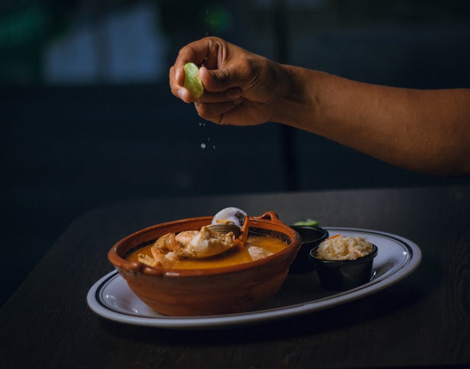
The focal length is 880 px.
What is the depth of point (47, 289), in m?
1.000
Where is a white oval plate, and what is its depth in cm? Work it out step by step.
Position in the image: (282, 304)
Edge pixels: (99, 314), (417, 264)
Size in the image = sqrt((417 - 99)^2 + (314 - 264)^2) = 322 px
Physical size: about 32.9 cm
Distance = focal length * physical size / size in the image = 880 * 32.9 / 322 = 89.9 cm
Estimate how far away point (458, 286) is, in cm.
91.0
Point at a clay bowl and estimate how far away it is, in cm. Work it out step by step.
Position in the image: (207, 281)
Edge pixels: (125, 277), (290, 264)
Size in the image = sqrt((290 - 125)^2 + (277 - 264)^2) = 166 px
Physical size: about 15.8 cm
Distance = focal length * physical size / size in the image = 880 * 15.8 / 166 = 83.8 cm
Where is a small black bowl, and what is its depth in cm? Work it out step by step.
Position in the image: (343, 270)
Edge pixels: (316, 272), (371, 269)
Size in the image = sqrt((371 - 316)^2 + (272 - 269)^2) = 55 px
Physical size: about 5.6 cm
Distance = focal length * physical size / size in the image = 880 * 5.6 / 55 = 89.6 cm
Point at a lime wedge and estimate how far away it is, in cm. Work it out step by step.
Position in the image: (193, 80)
Edge pixels: (188, 62), (198, 98)
Size in the image = sqrt((198 - 188)^2 + (98 - 62)^2) = 37 px
Physical size: about 4.2 cm
Distance = focal length * physical size / size in the image = 880 * 4.2 / 37 = 99.9 cm
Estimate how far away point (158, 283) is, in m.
0.830
